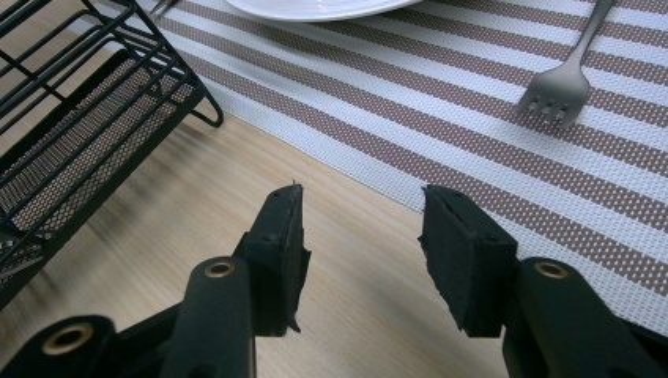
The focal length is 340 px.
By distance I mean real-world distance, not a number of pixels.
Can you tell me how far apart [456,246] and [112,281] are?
0.540 feet

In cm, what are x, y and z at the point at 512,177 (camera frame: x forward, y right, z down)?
(14.4, 7.6, -0.5)

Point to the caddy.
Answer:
(87, 101)

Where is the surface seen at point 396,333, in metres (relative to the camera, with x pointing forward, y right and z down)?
(0.126, 0.023, 0.053)

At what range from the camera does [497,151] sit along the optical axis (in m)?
0.151

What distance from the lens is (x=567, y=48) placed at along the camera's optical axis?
170 mm

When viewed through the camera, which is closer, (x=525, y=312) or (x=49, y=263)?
(x=525, y=312)

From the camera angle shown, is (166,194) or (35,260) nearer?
(35,260)

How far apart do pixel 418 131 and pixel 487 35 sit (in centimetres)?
7.3

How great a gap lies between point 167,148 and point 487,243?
0.615ft

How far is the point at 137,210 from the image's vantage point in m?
0.183

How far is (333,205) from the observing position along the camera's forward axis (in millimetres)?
157

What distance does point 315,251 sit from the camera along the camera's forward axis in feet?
0.487

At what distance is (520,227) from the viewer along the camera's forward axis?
134mm

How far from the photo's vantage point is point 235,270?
0.067m

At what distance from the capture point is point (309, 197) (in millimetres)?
162

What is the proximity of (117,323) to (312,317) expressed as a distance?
0.092m

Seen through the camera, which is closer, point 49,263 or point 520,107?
point 520,107
